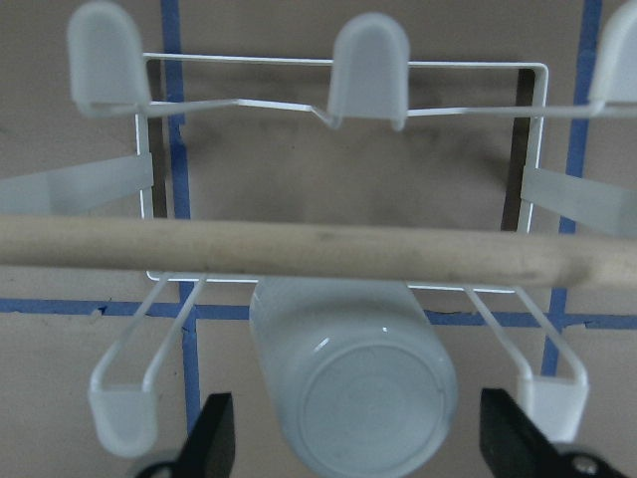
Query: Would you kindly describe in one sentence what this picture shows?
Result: A pale, rounded object with a flat circular end sits between dark gripper fingers, beneath a wooden rod and a white wire rack, against a greyish surface marked with blue lines.
Query: Estimate how far from the lens the spot at (87, 72) is.
Result: Along the camera's viewing axis, the spot at (87, 72) is 0.119 m out.
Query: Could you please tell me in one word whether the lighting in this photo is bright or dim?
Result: Dim
Query: Is the rack at (369, 60) farther from the camera than the cup at (352, 393)?
Result: No.
Query: How far do you reckon the cup at (352, 393) is from the wooden bar at (298, 249)?
Result: distance from the cup at (352, 393) to the wooden bar at (298, 249) is roughly 0.053 m
Query: From the camera, how far is the spot at (110, 338)?
Result: The depth of the spot at (110, 338) is 0.310 m.
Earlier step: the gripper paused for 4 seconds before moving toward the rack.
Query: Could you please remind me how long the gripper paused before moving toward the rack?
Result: 4 seconds
